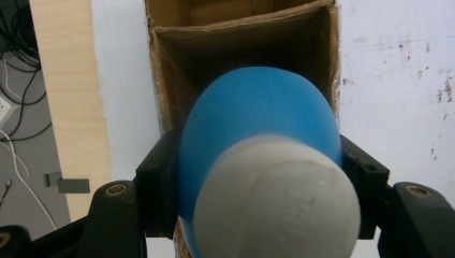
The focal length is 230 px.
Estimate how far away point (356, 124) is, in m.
0.287
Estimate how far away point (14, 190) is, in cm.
90.8
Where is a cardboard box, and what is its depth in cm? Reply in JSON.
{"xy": [215, 36], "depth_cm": 13.5}
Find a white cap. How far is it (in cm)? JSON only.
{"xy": [277, 209], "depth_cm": 5.3}
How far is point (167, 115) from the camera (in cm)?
11.3
